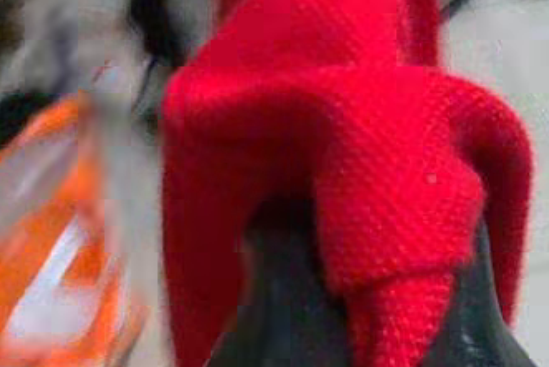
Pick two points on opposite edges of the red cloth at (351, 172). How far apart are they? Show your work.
True size ≈ 5.0 cm
Opposite edges: (166, 172), (529, 172)
Size in the image = 529 − 166 = 363 px
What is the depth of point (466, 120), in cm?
7.4
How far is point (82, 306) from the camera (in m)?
0.717
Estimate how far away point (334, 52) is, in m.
0.087
